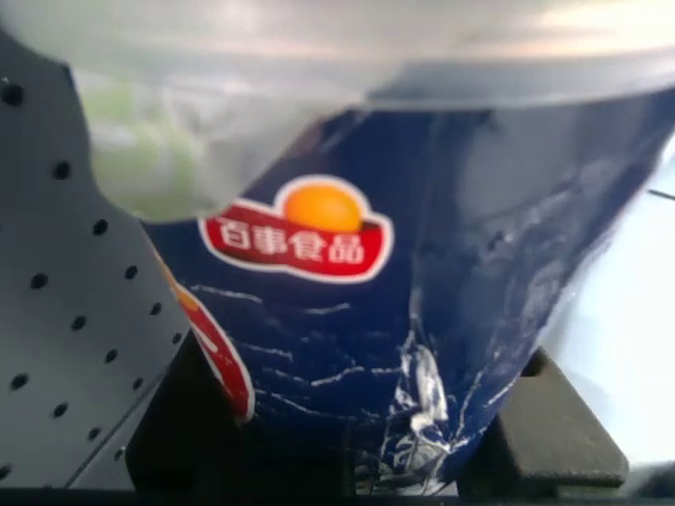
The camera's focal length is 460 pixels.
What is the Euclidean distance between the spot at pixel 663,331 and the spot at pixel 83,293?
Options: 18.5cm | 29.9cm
29.9cm
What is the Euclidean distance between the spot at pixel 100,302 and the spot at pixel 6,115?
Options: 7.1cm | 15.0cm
7.1cm
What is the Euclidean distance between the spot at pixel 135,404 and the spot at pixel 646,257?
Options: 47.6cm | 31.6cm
31.6cm
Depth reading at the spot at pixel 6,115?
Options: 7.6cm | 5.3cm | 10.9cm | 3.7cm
10.9cm
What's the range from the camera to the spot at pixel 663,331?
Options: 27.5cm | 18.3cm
27.5cm
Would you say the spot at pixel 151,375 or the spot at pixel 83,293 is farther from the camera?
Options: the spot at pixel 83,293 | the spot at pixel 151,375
the spot at pixel 151,375
